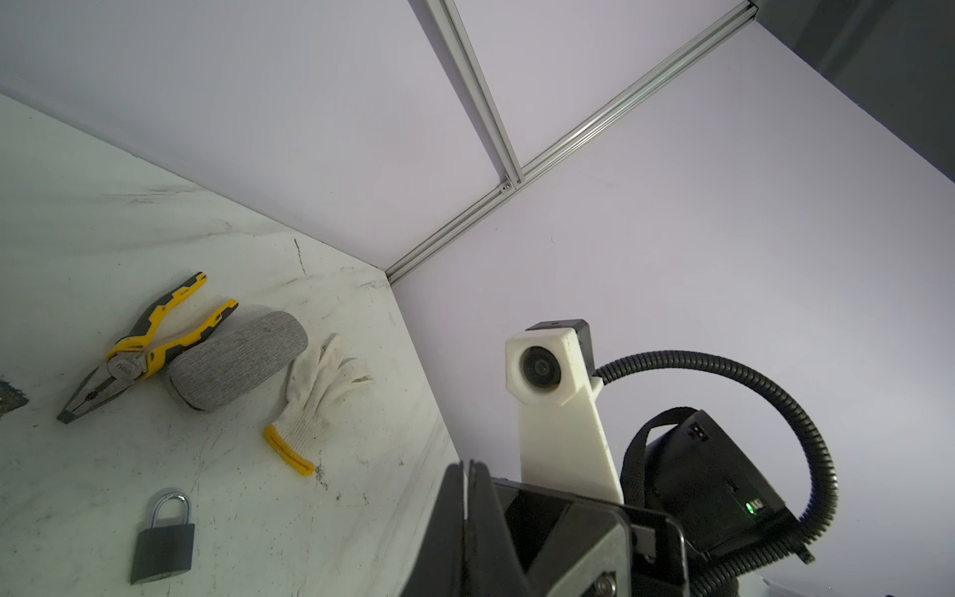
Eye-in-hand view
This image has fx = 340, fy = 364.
Which direction, right or left, must x grow across the image so that the glove near 326,376 gets a larger x than the black padlock near 164,544?
a. right
b. left
a. right
Does the glove near 326,376 fail to be farther from the camera than the black padlock near 164,544?
a. yes
b. no
b. no
Setting something down next to the black padlock near 164,544 but not between the glove near 326,376 and the black padlock near 164,544, which side of the black padlock near 164,544 should it go, left or right?
a. left
b. right
a. left
